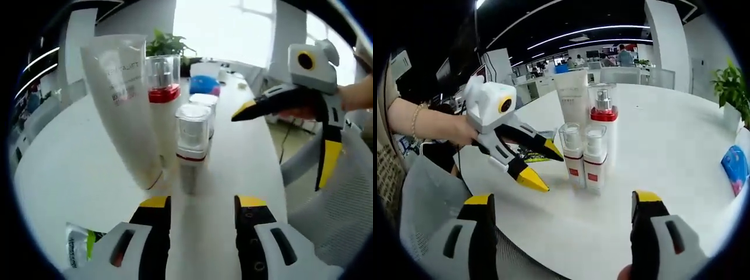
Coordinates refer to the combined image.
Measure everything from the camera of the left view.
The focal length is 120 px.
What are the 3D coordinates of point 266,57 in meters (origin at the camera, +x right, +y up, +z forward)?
(1.150, 1.443, 1.456)

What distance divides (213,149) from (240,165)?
63mm

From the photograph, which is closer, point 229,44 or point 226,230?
point 226,230

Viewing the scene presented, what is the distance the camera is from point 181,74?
796mm

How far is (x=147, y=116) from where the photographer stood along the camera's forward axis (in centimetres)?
9.9

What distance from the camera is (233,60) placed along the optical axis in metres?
1.632

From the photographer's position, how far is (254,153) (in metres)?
0.241

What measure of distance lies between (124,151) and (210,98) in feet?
0.321

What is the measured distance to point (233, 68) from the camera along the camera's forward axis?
5.277 ft

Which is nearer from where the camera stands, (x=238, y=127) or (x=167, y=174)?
(x=167, y=174)

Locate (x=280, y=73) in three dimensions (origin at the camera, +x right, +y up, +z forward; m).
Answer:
(1.362, 1.159, 1.472)

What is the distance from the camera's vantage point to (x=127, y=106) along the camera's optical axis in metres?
0.073

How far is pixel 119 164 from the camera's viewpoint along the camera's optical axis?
0.630 feet

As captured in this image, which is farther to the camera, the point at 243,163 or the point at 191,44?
the point at 191,44

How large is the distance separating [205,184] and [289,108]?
18.0 centimetres

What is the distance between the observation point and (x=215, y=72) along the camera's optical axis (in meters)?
0.471

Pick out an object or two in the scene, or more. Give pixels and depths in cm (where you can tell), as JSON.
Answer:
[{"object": "tall white tube", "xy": [125, 105], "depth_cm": 7.2}, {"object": "red ring", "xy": [165, 94]}]

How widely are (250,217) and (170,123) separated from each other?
0.119 m
